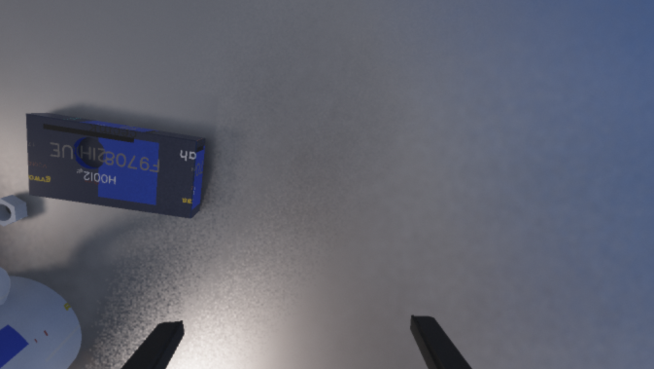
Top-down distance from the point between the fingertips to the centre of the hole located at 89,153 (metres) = 0.109
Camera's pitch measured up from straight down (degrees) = 15
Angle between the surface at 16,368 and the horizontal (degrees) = 88
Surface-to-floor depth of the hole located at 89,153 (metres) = 0.003
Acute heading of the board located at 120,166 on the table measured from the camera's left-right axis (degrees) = 10
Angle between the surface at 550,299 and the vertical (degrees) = 90
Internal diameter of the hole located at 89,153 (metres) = 0.015
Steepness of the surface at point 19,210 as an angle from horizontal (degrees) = 88
